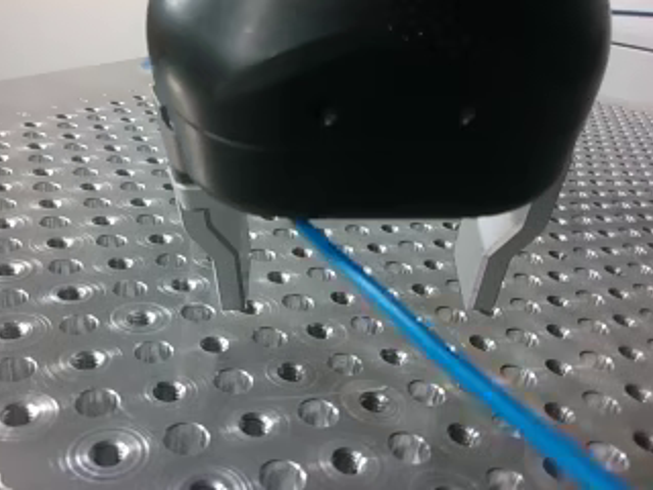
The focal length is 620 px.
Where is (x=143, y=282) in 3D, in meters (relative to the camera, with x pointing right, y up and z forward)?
(-0.049, -0.010, 0.166)

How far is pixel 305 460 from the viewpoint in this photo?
0.386 ft

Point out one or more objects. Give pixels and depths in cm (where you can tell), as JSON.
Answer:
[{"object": "perforated table", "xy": [25, 337], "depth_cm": 13.6}, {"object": "blue cable", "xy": [443, 352]}]

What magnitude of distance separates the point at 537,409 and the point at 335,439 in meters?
0.052

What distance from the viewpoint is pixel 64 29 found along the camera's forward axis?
135.0cm

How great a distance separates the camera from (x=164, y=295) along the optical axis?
0.532 feet

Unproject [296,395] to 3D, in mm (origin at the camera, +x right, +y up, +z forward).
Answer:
(-6, -33, 135)

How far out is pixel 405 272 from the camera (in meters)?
0.202

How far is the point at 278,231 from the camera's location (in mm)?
212

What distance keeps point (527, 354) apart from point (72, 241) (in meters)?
0.132

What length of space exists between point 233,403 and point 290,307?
46mm

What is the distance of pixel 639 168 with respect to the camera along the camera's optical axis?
15.13 inches

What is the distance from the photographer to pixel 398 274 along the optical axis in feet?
0.646

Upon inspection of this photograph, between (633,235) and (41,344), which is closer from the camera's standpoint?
(41,344)

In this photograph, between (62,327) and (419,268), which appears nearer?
(62,327)

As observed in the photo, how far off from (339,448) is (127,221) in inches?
4.36

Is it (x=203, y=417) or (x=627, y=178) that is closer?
(x=203, y=417)

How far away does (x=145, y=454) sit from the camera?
112mm
